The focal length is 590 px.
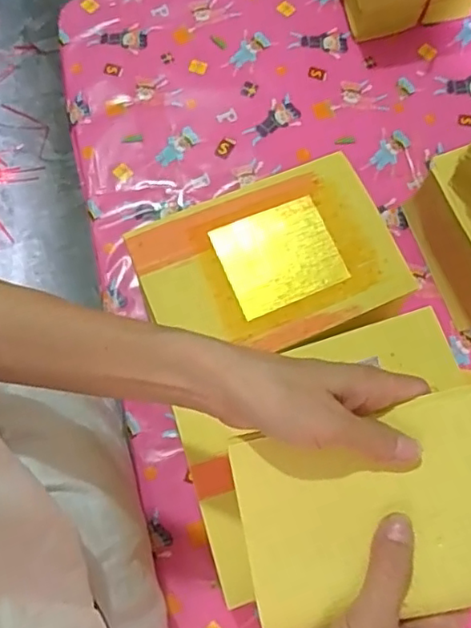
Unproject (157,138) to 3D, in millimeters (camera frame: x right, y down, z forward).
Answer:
(-95, -213, 698)

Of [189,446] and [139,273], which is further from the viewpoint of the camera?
[139,273]

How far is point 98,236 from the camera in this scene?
0.666m

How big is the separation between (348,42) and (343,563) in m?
0.634

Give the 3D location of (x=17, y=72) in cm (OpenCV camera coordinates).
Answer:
(-59.0, -65.2, 153.2)

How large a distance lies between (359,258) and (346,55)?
0.331m

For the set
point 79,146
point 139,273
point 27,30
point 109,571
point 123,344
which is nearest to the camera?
point 123,344

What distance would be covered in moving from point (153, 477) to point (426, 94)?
0.556 metres

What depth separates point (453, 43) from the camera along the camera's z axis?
730 millimetres

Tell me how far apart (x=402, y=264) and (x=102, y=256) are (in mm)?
330

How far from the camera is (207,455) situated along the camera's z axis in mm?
454

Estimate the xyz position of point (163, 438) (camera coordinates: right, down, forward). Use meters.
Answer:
(-0.076, 0.128, 0.622)

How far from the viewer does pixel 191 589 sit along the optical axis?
586 millimetres

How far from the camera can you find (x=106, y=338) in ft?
1.075

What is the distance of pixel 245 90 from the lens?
2.336 ft

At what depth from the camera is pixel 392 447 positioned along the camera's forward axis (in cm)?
33.2

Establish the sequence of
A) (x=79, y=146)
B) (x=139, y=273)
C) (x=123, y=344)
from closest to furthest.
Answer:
(x=123, y=344) → (x=139, y=273) → (x=79, y=146)

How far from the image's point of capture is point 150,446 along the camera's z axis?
0.619 meters

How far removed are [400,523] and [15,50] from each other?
64.69 inches

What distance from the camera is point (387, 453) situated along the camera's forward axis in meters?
0.332

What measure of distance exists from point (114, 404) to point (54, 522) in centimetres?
30.4

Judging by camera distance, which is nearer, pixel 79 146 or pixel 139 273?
pixel 139 273
